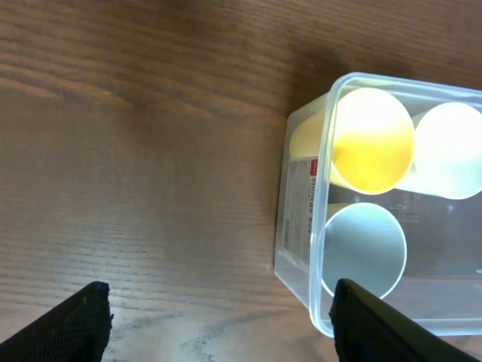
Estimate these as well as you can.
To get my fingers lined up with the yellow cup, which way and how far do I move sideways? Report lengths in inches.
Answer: 5.1 inches to the right
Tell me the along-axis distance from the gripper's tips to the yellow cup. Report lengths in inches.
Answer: 7.4 inches
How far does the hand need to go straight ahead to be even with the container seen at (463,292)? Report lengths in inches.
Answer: 8.0 inches
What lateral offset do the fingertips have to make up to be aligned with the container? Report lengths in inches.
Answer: 10.8 inches to the right
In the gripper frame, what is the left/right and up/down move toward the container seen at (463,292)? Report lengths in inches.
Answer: 10.8 inches to the right and 7.6 inches down
